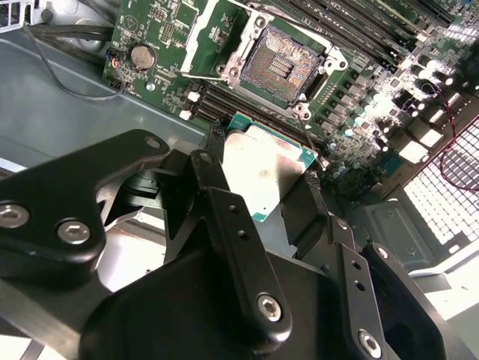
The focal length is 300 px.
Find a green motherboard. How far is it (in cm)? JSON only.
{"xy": [352, 69], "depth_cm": 26.7}
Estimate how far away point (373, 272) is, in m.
0.110
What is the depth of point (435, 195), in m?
0.259
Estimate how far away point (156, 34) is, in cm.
25.5
